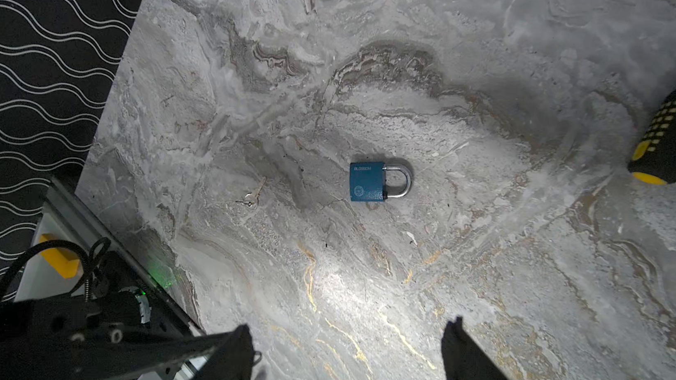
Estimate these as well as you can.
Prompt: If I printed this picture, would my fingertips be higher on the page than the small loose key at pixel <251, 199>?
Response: no

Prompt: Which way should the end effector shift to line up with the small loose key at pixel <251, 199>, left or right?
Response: left

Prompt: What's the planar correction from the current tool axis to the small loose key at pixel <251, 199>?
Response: 0.11 meters left, 0.08 meters down

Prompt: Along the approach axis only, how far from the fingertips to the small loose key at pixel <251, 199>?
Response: about 0.24 meters

